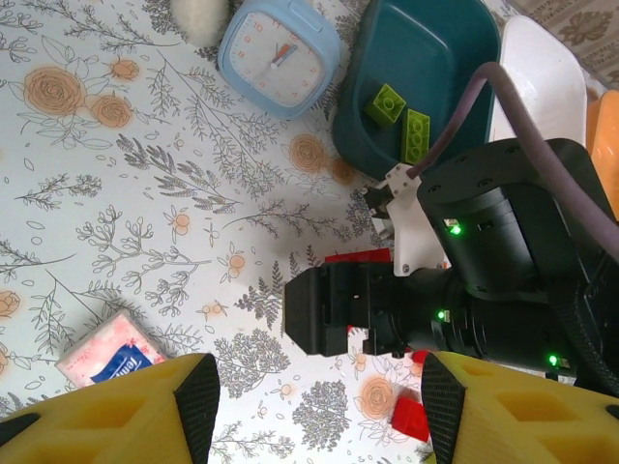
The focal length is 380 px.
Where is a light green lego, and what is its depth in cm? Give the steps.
Pixel: (385, 108)
Edge pixels: (374, 119), (398, 93)
Apparent size = √((398 − 374)² + (119 − 93)²) = 35 px
Actual size ≈ 3.8 cm
Distance from the camera = focal length × actual size ÷ apparent size = 380 × 3.8 ÷ 35 = 41.3 cm
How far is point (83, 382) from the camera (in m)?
0.247
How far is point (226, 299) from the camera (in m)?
0.322
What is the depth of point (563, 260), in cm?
15.2
